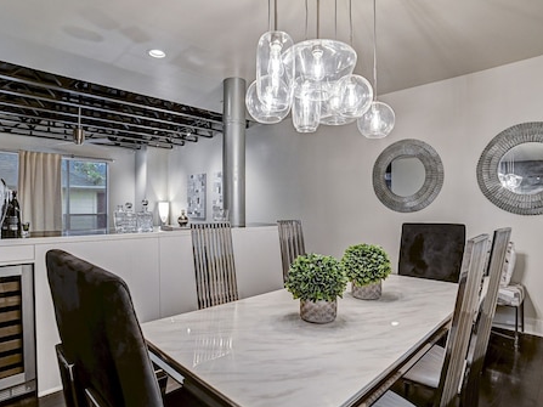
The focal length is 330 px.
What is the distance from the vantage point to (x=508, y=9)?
7.74ft

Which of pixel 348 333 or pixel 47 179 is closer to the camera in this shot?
pixel 348 333

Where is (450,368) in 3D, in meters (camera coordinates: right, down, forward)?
(0.52, 0.47, 0.94)

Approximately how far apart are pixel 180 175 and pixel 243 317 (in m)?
6.67

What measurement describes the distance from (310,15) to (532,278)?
3.15 m

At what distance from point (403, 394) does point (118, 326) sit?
2.24 m

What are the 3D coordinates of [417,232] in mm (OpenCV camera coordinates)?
(1440, 285, 3221)

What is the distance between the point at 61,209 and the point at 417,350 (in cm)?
761

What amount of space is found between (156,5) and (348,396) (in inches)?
105

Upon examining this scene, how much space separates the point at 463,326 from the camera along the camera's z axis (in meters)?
1.01

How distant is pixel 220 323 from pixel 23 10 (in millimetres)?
2702

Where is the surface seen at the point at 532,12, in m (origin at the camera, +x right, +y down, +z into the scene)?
(1.94, -1.42, 2.40)

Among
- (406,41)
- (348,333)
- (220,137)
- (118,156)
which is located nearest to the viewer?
(348,333)

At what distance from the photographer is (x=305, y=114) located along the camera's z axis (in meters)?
2.18

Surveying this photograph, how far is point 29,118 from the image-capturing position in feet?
18.0

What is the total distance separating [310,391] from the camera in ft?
2.88

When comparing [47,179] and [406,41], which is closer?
[406,41]

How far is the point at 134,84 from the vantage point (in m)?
4.03

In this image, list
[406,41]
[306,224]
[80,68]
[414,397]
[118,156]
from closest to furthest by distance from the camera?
1. [414,397]
2. [406,41]
3. [80,68]
4. [306,224]
5. [118,156]

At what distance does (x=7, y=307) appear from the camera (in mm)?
2111

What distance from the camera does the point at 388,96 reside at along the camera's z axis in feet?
13.9

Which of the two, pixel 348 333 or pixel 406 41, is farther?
pixel 406 41

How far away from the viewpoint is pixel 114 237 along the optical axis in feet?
7.80
